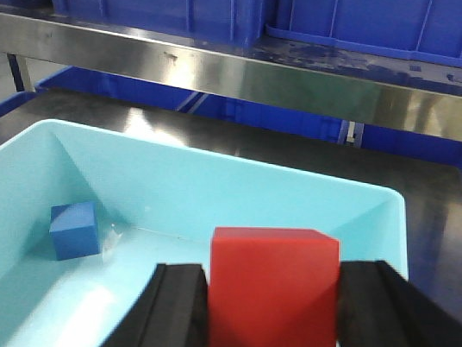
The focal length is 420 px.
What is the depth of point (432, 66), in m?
0.65
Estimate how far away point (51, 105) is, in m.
0.61
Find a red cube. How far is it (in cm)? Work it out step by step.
Location: (273, 293)
Edges: (208, 299), (336, 299)
Size in pixels = 336 - 208 = 128 px
True size ≈ 3.2 cm
Distance from the camera = focal length × true size / size in pixels = 420 × 3.2 / 128 = 10.5 cm
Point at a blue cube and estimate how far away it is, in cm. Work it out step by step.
Location: (73, 229)
Edges: (70, 204), (78, 257)
Size in pixels = √((78 - 70)² + (257 - 204)²) = 54 px
True size ≈ 4.7 cm
Distance from the camera = focal length × true size / size in pixels = 420 × 4.7 / 54 = 36.6 cm
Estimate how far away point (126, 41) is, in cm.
57.3
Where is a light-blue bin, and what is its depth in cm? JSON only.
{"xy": [398, 208], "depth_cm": 32.7}
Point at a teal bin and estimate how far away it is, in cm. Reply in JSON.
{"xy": [235, 193], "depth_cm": 37.3}
